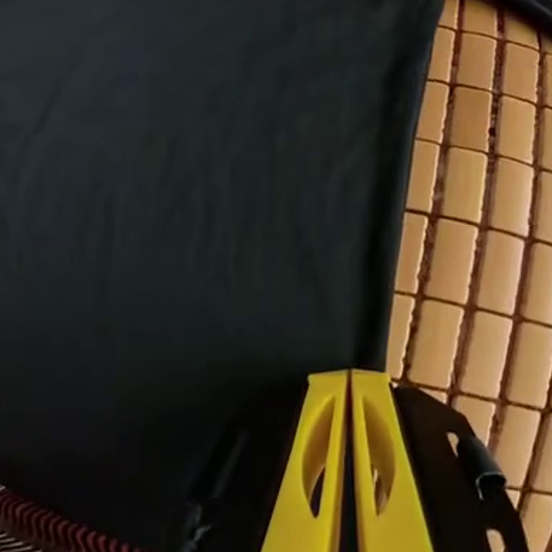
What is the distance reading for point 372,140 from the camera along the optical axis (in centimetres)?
24.7

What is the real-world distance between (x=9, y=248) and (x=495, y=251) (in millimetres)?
356

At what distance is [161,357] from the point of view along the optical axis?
25.1cm

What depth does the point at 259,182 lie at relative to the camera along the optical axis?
10.18 inches

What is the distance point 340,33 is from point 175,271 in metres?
0.205

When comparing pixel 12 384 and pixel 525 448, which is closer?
pixel 525 448

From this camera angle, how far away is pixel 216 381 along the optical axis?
24.0cm

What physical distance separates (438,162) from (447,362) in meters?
0.125

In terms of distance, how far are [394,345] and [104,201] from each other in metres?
0.223

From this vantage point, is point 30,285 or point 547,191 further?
point 30,285

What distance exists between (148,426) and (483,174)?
0.269 meters

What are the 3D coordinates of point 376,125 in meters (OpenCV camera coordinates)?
(0.060, -0.098, 0.249)

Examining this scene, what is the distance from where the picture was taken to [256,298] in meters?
0.244

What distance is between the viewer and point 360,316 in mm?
226

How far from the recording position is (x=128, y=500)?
24.3 centimetres

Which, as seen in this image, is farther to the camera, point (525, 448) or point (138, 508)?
point (138, 508)

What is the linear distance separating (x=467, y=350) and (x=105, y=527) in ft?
0.922

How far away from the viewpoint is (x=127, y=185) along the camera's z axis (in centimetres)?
28.1

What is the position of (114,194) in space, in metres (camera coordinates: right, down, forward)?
(-0.116, -0.061, 0.282)

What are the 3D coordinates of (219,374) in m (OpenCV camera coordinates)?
(-0.035, 0.059, 0.241)

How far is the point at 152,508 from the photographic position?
0.238m
